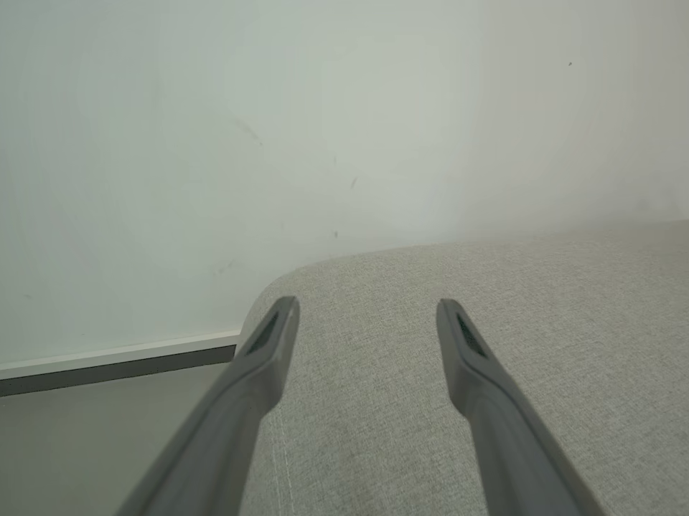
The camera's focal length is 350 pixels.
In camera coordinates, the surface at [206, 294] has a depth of 61.8cm.
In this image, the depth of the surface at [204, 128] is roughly 50.2cm.
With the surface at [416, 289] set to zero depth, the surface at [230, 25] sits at 16.0cm.
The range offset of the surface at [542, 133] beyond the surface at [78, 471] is 12.3cm.
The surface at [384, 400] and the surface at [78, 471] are 54.8cm apart.
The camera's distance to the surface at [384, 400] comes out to 20.4cm.
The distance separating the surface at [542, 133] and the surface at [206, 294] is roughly 65.9cm.
